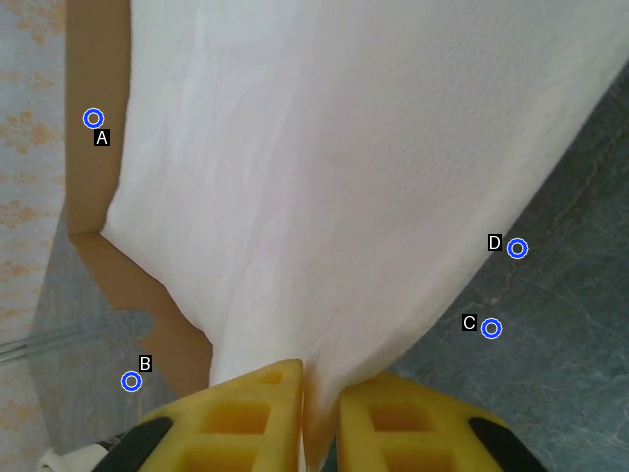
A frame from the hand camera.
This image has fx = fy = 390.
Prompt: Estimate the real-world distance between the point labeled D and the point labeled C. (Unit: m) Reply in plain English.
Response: Straight-line distance, the point labeled D to the point labeled C: 0.031 m.

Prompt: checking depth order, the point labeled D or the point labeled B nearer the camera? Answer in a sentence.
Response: Depth-wise, of the point labeled D and the point labeled B, the nearer is the point labeled D.

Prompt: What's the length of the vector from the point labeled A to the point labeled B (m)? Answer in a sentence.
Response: Between the point labeled A and the point labeled B, the distance is 0.258 m.

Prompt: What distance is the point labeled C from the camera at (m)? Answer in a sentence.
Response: The z-distance from the camera to the point labeled C is 0.137 m.

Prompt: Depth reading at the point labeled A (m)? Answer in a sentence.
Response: From where the picture was taken, the point labeled A is about 0.254 m away.

